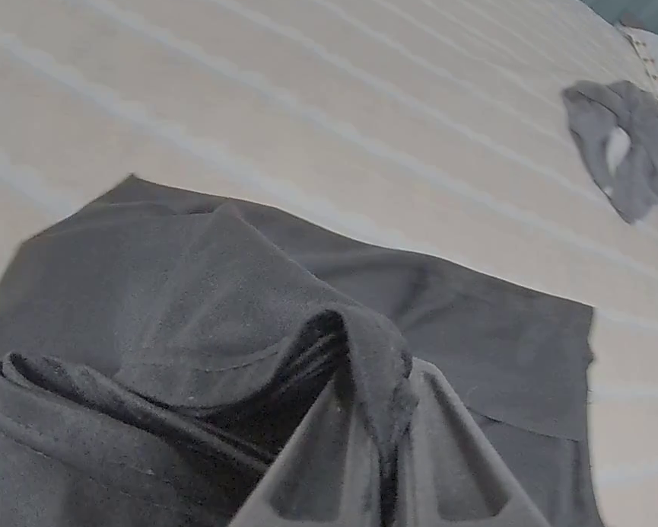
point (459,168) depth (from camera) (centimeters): 33.8
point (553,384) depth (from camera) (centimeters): 27.0
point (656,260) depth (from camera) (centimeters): 42.6
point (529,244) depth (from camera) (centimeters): 33.7
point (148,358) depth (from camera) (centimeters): 17.7
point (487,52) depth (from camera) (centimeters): 45.6
